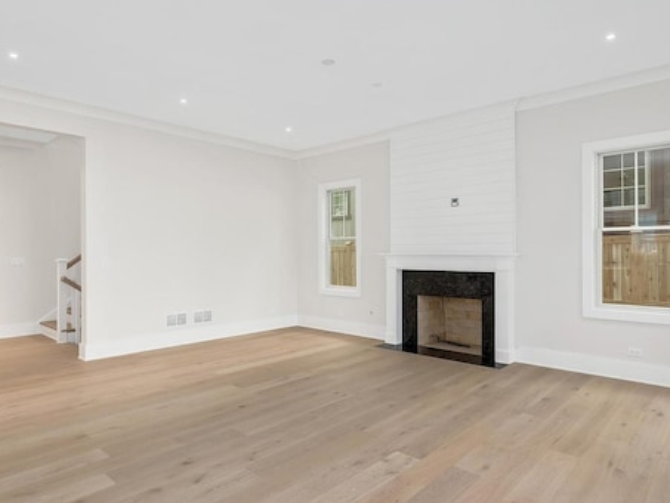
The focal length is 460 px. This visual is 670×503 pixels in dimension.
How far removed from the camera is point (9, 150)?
271 inches

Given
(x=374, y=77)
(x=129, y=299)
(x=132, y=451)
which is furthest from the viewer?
(x=129, y=299)

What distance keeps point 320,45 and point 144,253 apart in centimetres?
351

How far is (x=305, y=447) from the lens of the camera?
116 inches

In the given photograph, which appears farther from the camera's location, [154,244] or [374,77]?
[154,244]

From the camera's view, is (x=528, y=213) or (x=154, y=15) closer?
(x=154, y=15)

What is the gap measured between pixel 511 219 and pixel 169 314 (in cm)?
442

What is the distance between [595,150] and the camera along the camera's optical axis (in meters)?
4.68

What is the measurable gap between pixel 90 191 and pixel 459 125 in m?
4.47

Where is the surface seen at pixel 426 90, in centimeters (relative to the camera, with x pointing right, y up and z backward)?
(95, 168, -481)

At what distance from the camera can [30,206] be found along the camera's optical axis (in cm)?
714

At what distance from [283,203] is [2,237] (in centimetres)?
434

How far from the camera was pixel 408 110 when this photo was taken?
546 cm

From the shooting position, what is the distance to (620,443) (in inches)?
120

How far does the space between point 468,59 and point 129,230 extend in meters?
4.28

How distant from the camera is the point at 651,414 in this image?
3.57 m

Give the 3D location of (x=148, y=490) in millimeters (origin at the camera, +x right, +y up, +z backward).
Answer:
(-1000, -1278, -2392)

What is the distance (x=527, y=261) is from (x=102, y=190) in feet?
16.4

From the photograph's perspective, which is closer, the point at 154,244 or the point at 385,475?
the point at 385,475

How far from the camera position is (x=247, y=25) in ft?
11.1

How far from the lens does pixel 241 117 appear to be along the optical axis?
5.65 metres

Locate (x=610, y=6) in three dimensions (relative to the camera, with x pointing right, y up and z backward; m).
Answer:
(1.89, 1.68, -3.21)

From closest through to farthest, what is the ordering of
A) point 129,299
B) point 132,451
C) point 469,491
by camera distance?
point 469,491
point 132,451
point 129,299
